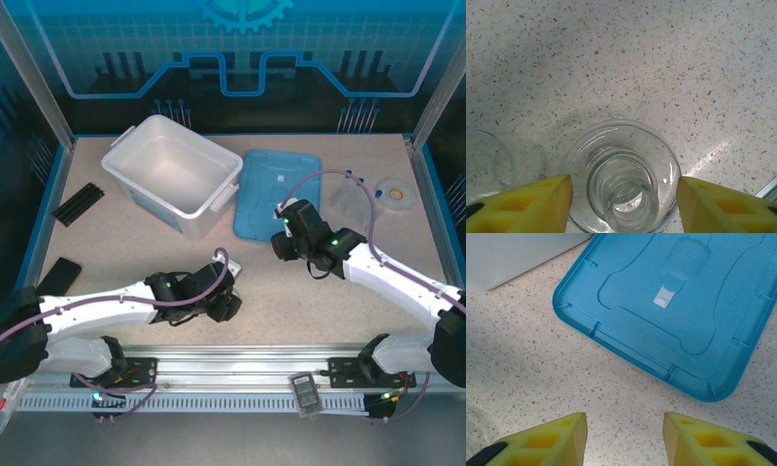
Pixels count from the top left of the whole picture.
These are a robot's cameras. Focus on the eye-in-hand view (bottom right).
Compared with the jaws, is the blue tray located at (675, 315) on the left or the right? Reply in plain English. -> Relative to my fingers, the blue tray located at (675, 315) is on my right.
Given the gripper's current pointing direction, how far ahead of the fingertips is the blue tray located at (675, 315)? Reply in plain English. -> The approach-axis offset between the TCP and the blue tray located at (675, 315) is 17 cm.
